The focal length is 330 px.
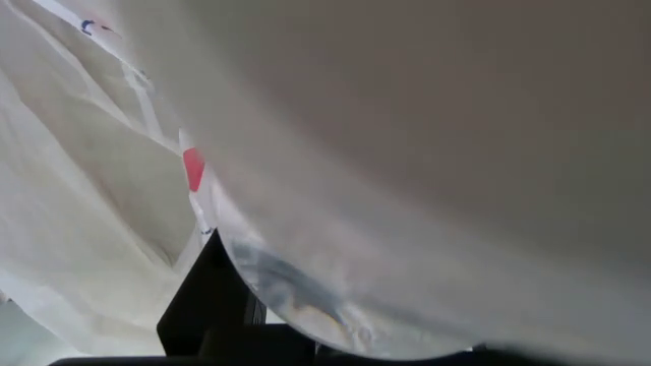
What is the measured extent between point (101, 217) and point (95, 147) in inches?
2.41

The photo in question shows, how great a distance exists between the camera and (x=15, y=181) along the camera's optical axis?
23.5cm

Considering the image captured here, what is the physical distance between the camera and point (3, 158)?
231 millimetres

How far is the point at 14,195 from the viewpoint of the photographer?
0.234 metres

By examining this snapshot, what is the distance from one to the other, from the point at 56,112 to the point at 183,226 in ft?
0.444

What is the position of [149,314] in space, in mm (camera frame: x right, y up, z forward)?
(-157, -120, 293)

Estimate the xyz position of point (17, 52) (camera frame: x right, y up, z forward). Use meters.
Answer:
(-0.220, 0.094, 0.234)

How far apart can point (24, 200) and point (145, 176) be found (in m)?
0.082

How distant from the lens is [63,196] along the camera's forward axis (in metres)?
0.263

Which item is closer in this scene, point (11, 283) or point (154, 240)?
point (11, 283)

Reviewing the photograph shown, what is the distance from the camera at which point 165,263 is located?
0.323m

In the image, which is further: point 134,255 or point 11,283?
point 134,255

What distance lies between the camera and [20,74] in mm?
240

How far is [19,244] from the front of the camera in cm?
23.1

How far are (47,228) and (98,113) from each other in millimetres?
96

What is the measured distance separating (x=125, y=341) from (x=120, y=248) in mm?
79

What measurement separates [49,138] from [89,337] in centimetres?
16.4

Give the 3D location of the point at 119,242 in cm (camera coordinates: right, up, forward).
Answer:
(-18.6, -5.5, 29.8)

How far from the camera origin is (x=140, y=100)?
0.823ft

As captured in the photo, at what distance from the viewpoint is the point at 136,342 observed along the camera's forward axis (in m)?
0.278
